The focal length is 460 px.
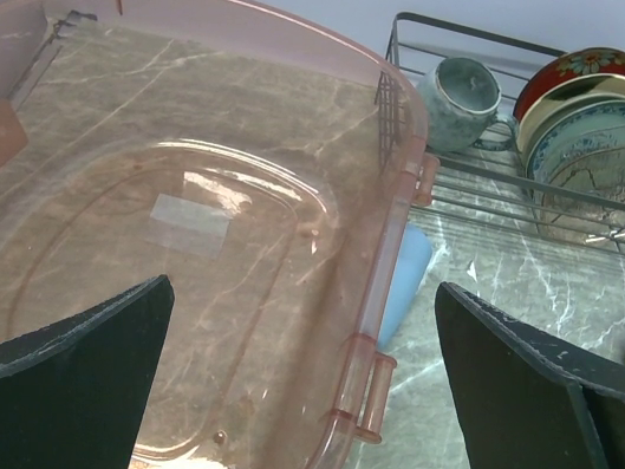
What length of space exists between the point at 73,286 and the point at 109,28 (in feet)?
0.740

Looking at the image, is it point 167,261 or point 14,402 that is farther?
point 167,261

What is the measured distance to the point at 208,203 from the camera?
0.468 metres

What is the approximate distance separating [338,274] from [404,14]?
343 millimetres

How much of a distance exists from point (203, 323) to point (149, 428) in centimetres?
9.2

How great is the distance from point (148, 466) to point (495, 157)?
51.6cm

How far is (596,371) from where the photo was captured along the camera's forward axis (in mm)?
76

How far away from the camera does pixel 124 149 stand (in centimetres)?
48.5

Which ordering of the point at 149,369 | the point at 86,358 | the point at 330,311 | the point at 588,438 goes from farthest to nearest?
the point at 330,311 > the point at 149,369 > the point at 86,358 > the point at 588,438

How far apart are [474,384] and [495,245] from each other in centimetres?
45.3

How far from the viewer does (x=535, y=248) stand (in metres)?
0.542

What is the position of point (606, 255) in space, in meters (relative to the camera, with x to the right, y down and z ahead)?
(0.366, 0.027, 0.564)

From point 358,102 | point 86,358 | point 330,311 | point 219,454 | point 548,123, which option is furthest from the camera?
point 548,123

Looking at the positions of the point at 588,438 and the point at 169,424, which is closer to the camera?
the point at 588,438

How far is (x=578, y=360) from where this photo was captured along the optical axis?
0.083 meters

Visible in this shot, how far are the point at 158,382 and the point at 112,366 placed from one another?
272 millimetres

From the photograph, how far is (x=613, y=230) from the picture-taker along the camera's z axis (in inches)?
21.50

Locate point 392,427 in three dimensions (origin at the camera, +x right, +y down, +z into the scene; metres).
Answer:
(0.067, 0.160, 0.381)

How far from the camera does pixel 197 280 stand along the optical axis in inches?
16.43

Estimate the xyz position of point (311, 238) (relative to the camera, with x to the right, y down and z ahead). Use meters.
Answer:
(-0.001, 0.004, 0.474)

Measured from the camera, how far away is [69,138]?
0.476 meters

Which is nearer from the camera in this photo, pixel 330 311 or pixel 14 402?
pixel 14 402

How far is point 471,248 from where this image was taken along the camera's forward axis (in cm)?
51.8
